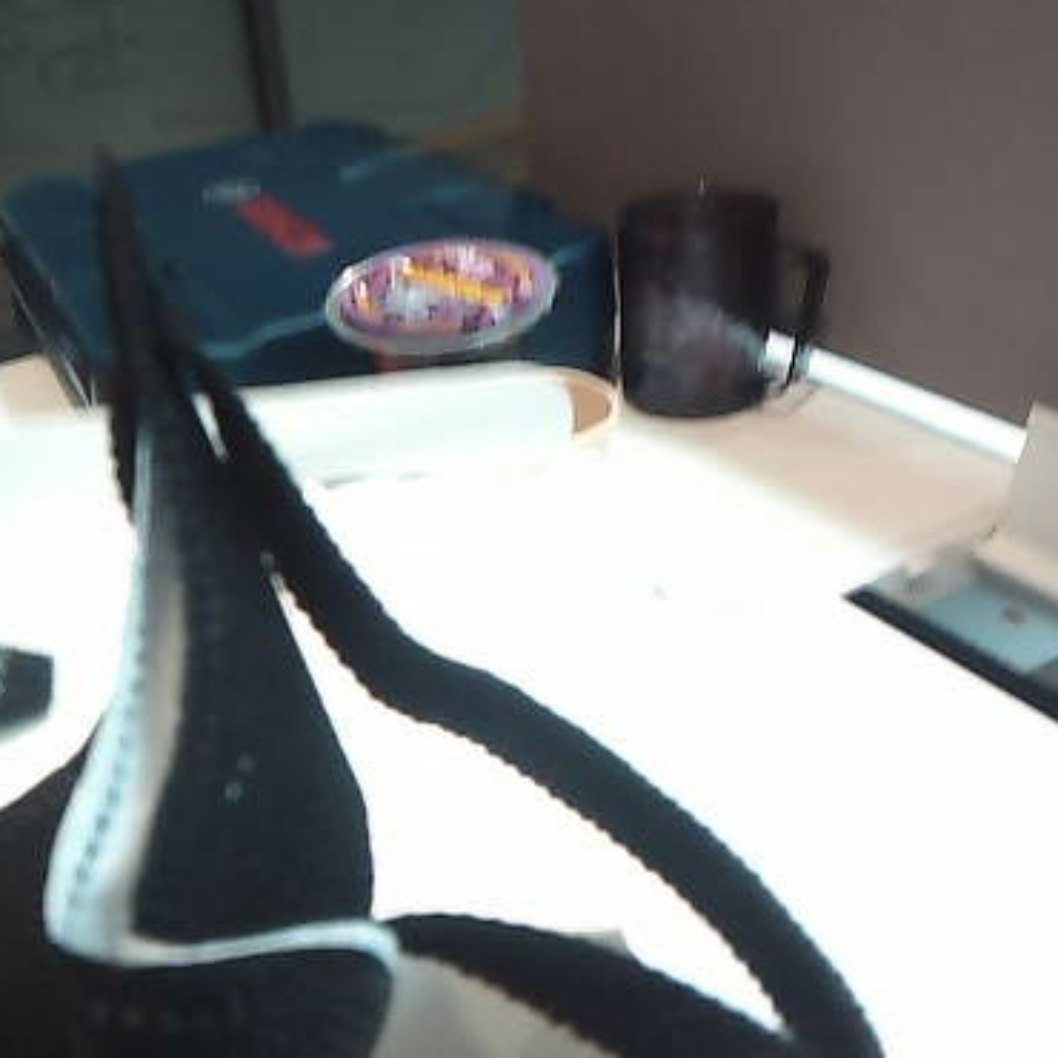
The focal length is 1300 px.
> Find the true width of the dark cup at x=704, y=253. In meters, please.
Something like 0.096 m.
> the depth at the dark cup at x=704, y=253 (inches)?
Close to 25.1 in.
